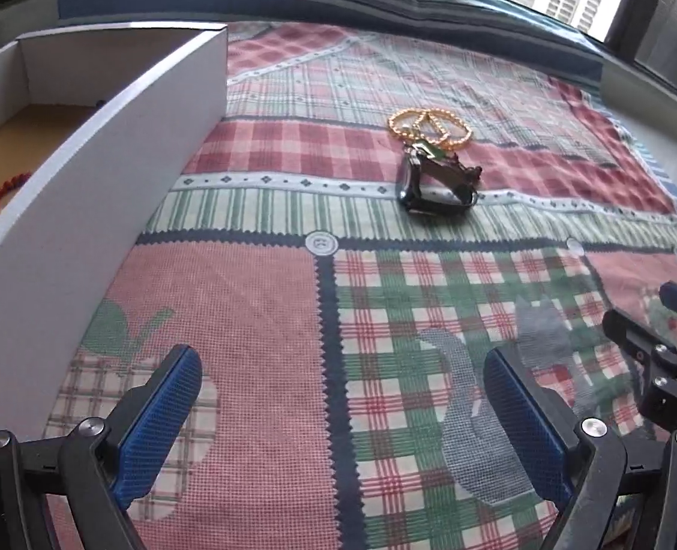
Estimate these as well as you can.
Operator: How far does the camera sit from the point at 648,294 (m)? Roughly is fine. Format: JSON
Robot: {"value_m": 0.29}
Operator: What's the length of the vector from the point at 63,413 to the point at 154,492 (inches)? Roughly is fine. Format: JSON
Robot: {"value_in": 3}
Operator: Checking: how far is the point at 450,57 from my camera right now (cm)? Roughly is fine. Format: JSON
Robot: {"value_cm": 56}
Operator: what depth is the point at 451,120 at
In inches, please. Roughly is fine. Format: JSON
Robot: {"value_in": 16}
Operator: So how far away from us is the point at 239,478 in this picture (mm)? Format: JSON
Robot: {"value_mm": 161}
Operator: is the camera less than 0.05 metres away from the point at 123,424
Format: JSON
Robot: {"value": false}
